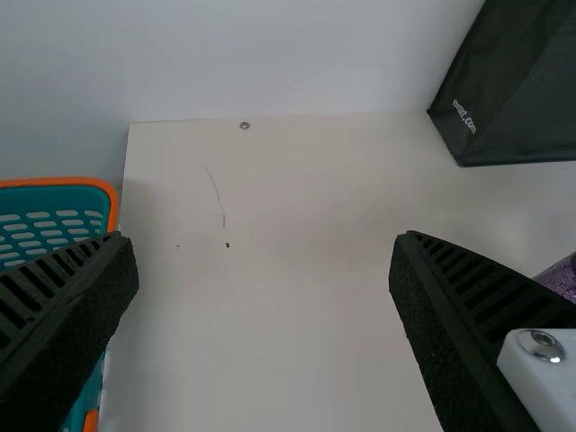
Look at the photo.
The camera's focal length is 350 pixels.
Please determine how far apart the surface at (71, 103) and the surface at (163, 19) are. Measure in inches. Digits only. 7.1
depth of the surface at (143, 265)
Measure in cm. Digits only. 39.7
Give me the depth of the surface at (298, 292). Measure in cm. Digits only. 39.6
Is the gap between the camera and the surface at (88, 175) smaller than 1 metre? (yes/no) yes
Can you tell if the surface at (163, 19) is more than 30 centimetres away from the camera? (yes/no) yes
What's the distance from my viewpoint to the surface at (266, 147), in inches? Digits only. 20.3
